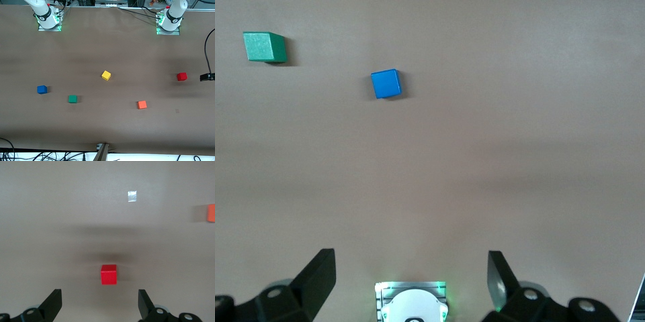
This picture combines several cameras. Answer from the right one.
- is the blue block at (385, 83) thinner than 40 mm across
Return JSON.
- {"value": false}
